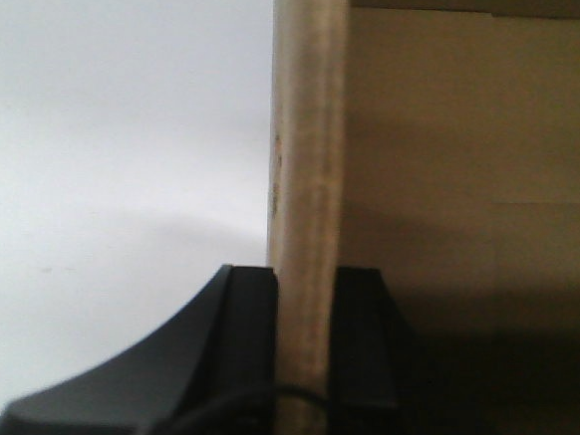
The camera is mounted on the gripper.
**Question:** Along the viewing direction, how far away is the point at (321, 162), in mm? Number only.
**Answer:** 70

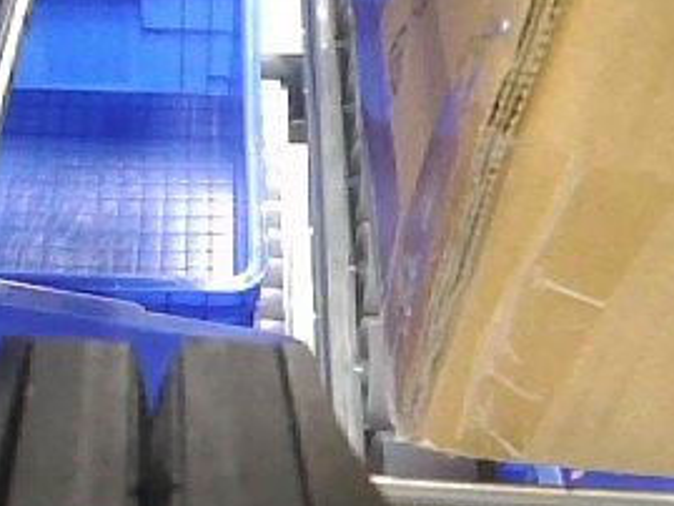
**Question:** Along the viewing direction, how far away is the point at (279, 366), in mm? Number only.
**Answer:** 112

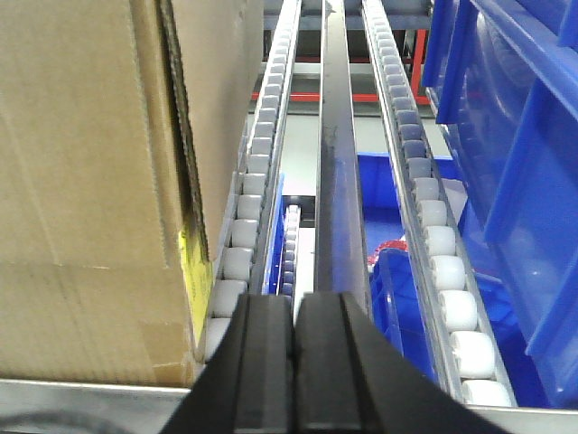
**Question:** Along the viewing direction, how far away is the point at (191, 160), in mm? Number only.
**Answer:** 190

